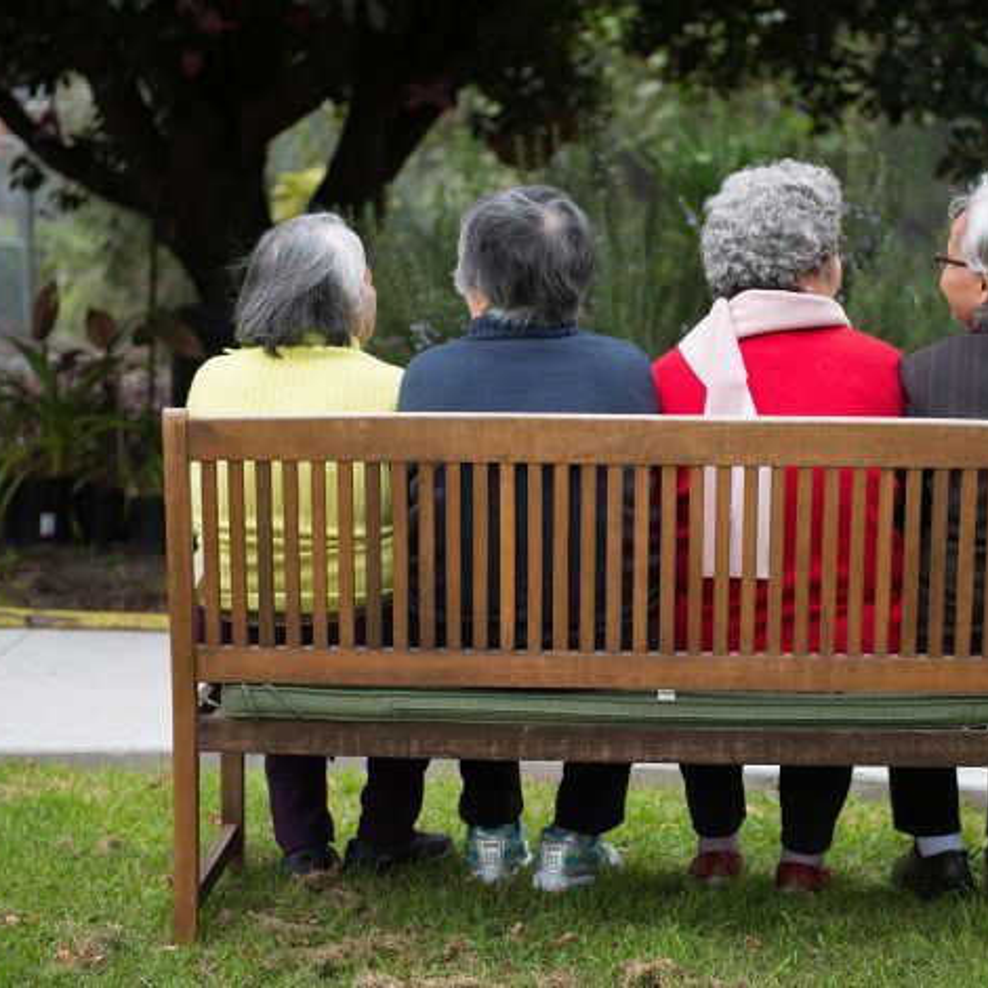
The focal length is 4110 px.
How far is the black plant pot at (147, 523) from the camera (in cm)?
1601.6
